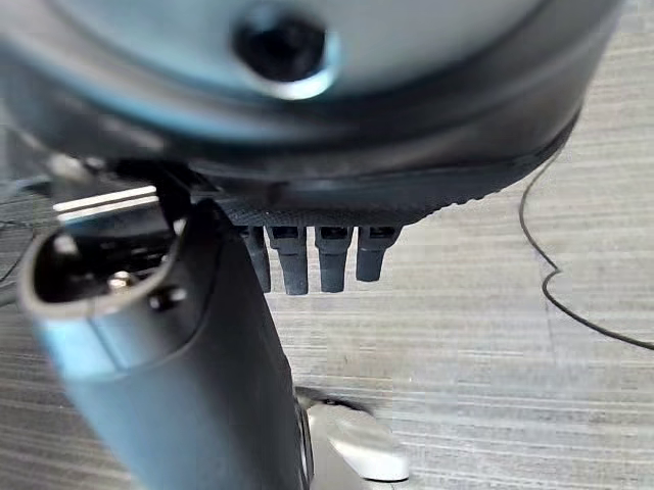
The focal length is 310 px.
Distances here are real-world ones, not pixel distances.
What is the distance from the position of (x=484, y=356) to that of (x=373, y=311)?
213 mm

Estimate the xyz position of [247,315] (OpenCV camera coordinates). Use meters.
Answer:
(-0.016, 0.013, 0.065)

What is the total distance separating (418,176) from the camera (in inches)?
2.44

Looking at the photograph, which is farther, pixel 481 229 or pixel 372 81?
pixel 481 229

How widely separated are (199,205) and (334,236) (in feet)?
0.247

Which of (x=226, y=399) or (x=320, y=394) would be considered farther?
(x=320, y=394)

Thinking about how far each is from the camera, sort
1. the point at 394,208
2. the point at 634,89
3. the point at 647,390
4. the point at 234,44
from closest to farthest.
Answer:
the point at 234,44 < the point at 394,208 < the point at 647,390 < the point at 634,89

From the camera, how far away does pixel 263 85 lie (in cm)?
4.6

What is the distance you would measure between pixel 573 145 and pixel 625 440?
513mm

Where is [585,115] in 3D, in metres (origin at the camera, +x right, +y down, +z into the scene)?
(0.503, -0.274, 0.592)

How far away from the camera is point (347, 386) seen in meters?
0.611

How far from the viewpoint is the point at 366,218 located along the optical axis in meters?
0.084

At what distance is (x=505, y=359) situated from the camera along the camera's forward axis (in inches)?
21.22

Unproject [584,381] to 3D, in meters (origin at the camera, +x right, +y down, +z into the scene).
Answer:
(0.421, 0.203, 0.500)

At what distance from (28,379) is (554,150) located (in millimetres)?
1291

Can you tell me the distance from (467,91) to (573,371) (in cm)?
63.7

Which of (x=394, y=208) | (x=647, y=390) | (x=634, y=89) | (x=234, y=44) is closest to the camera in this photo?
(x=234, y=44)

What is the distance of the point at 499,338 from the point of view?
0.549 metres

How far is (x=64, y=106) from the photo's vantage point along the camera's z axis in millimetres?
43

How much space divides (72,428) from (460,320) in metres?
0.993

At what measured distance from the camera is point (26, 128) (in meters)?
0.045

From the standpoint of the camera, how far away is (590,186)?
22.10 inches

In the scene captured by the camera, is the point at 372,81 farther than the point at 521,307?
No
